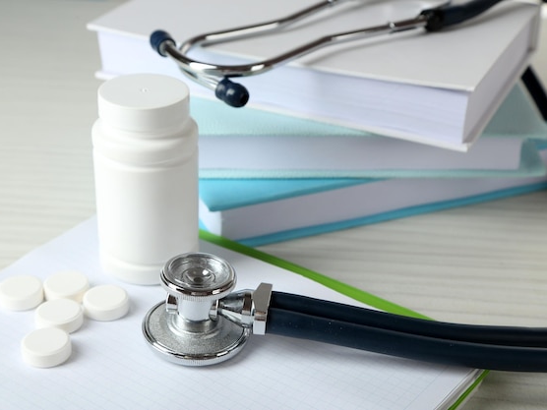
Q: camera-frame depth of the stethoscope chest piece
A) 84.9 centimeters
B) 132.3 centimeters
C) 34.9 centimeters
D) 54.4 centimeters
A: D) 54.4 centimeters
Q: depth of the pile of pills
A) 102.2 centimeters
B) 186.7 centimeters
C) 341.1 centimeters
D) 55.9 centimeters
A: D) 55.9 centimeters
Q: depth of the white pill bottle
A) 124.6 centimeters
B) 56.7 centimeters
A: B) 56.7 centimeters
